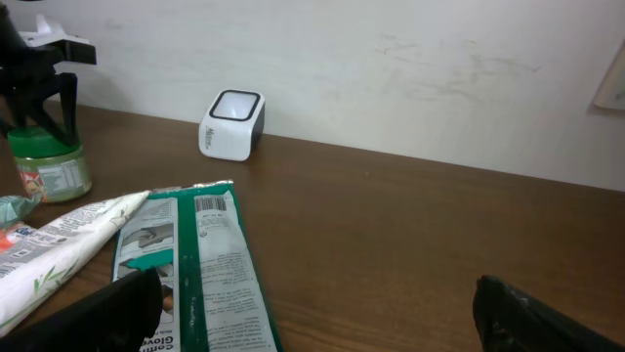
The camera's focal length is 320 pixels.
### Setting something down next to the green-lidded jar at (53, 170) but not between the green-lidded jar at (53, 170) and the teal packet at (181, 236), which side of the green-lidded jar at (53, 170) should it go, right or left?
left

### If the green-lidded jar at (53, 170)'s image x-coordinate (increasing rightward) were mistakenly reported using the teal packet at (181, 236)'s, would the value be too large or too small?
too large

